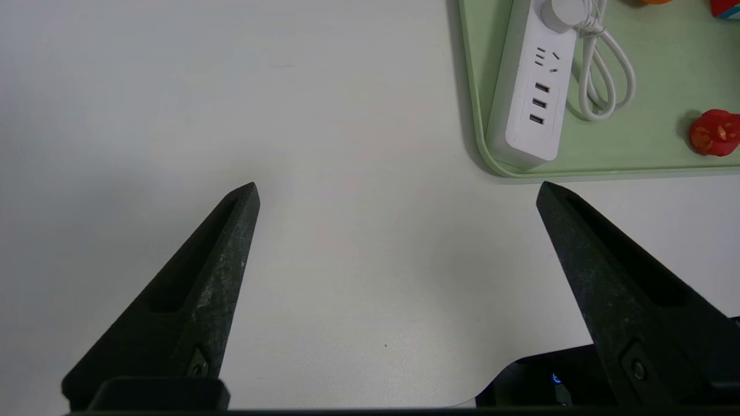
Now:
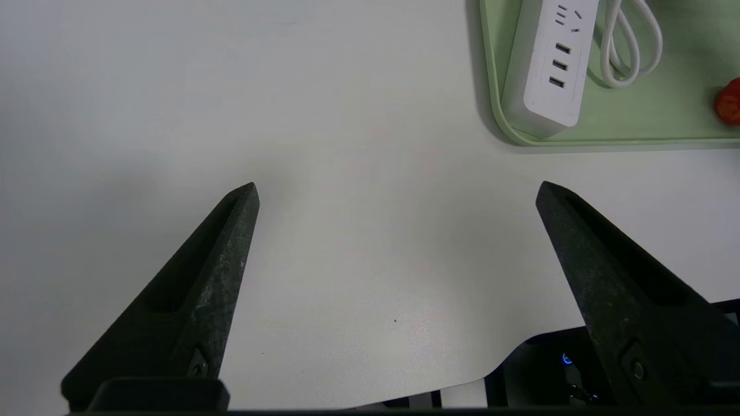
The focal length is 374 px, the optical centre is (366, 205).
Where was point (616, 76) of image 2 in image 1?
[594, 110]
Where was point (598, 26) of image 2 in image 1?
[575, 63]
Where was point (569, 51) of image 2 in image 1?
[548, 89]
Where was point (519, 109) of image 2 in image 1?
[501, 144]
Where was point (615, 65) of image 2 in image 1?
[593, 99]
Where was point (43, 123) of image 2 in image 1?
[57, 163]
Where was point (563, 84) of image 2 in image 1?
[542, 121]
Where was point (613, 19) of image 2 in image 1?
[589, 57]
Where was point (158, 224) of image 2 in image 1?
[162, 256]
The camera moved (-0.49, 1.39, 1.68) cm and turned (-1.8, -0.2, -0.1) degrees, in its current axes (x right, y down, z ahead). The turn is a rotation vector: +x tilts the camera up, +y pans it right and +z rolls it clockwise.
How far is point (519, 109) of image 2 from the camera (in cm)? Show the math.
Match in image 1: (501, 144)
Lens distortion: small
Without the rotation = (501, 144) rotated by (1.8, 0.2, 0.1) degrees = (503, 132)
Parallax in y = 132 - 109 = 23 px
Pixels from centre = 132 - 205 = -73 px
Depth = (focal length · move down - pixels from centre · move ahead) / parallax = (374 · 1.39 - (-73) · 1.68) / 23 = (519.86 - (-122.64)) / 23 = 642.5 / 23 = 27.9 cm
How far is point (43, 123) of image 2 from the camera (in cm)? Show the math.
Match in image 1: (57, 163)
Lens distortion: small
Without the rotation = (57, 163) rotated by (1.8, 0.2, 0.1) degrees = (58, 151)
Parallax in y = 151 - 123 = 28 px
Pixels from centre = 151 - 205 = -54 px
Depth = (focal length · move down - pixels from centre · move ahead) / parallax = (374 · 1.39 - (-54) · 1.68) / 28 = (519.86 - (-90.72)) / 28 = 610.58 / 28 = 21.8 cm
